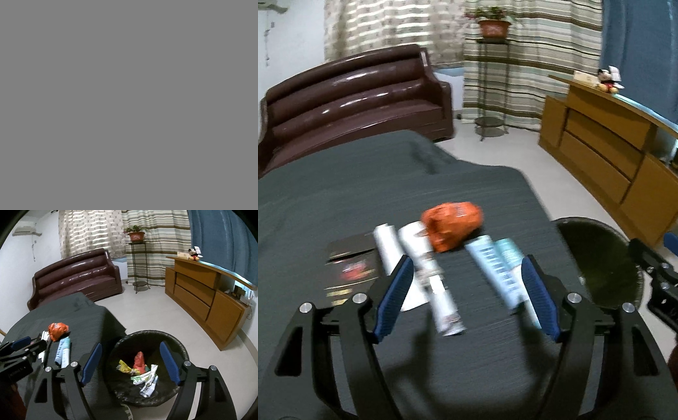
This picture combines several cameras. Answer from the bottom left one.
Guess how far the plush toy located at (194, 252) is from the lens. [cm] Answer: 82.8 cm
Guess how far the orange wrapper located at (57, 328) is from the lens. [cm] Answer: 19.1 cm
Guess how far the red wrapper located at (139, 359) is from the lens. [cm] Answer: 33.9 cm
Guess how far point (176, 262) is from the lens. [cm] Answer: 101.6 cm
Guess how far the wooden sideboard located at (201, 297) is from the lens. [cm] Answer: 82.4 cm
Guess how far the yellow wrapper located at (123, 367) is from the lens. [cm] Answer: 30.3 cm
